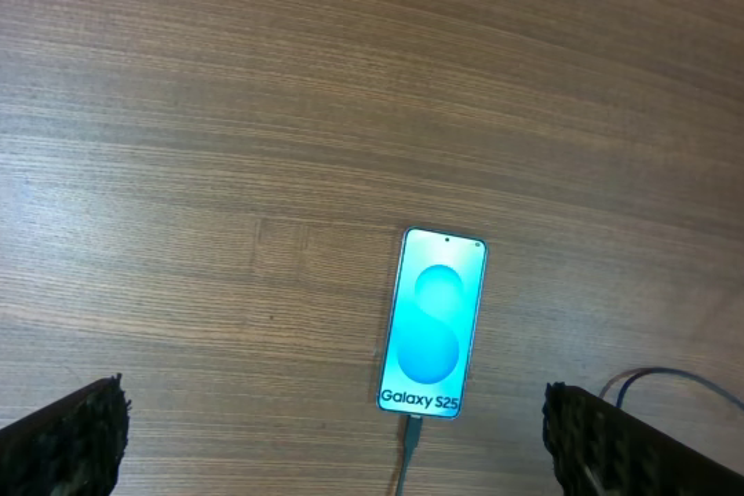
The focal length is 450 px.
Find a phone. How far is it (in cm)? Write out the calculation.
Location: (436, 298)
Endpoints: (416, 414), (447, 233)
Size in pixels = sqrt((447 - 416)^2 + (414 - 233)^2) = 184 px
Actual size ≈ 14.5 cm
Distance = focal length * actual size / size in pixels = 450 * 14.5 / 184 = 35.5 cm
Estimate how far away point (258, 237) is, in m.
0.341
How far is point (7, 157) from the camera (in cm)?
31.3
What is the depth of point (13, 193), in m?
0.313
